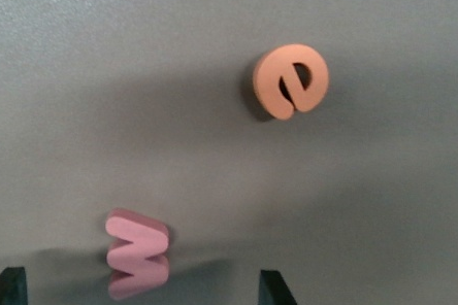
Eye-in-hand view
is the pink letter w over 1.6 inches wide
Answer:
No.
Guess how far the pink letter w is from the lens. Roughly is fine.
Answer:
6 inches.
